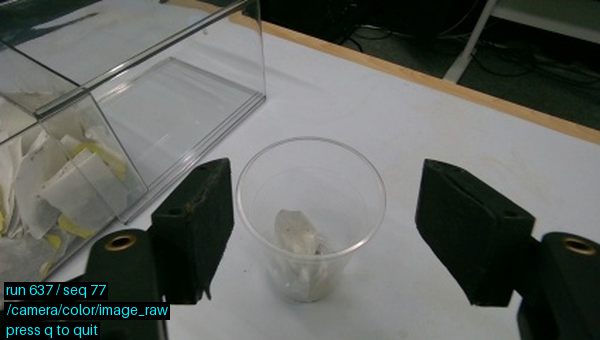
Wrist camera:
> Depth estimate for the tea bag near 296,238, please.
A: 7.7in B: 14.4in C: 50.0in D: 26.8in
A
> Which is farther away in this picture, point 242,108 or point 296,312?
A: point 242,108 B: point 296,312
A
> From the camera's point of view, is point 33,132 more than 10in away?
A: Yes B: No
B
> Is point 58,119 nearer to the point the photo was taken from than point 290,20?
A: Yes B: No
A
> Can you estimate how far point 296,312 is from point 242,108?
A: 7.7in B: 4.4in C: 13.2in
A
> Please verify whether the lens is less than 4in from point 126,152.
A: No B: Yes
A
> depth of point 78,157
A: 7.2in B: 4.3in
A
